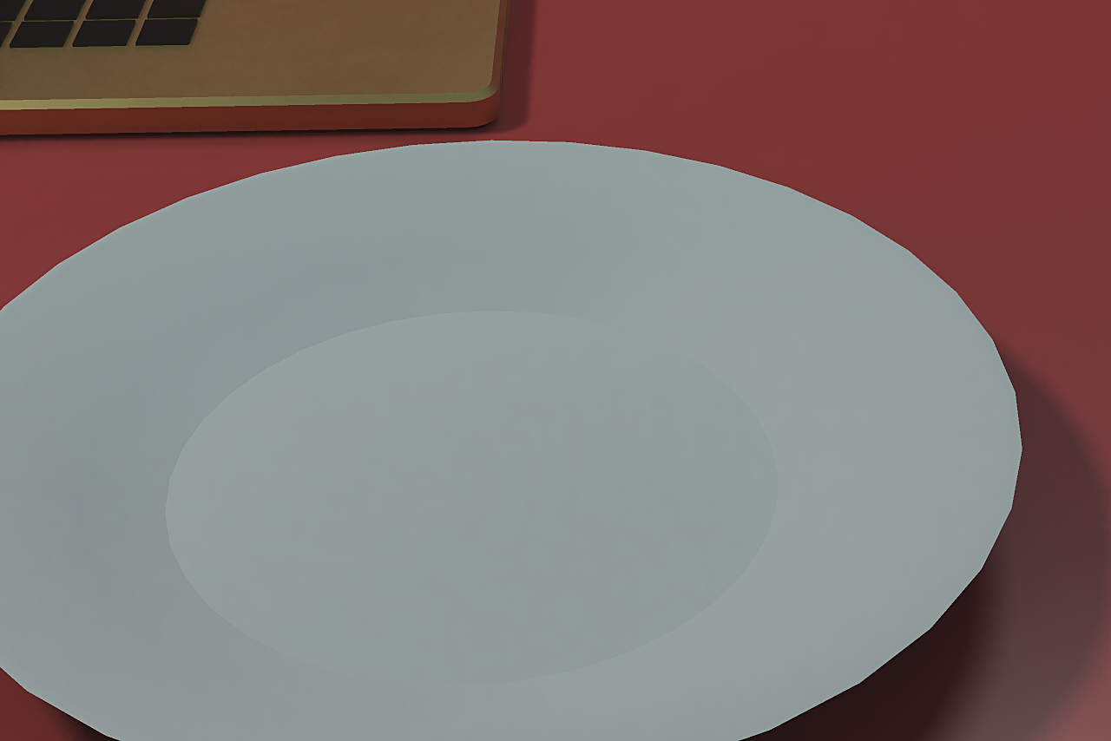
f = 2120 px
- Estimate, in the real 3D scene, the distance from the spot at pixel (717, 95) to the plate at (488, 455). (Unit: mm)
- 190 mm
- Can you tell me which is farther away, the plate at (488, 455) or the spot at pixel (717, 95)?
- the spot at pixel (717, 95)
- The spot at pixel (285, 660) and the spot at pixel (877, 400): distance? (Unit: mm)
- 144 mm
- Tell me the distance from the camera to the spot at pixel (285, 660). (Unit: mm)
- 418 mm
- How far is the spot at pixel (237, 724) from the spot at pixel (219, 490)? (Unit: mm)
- 89 mm
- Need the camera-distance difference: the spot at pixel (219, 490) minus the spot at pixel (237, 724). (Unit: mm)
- 79 mm
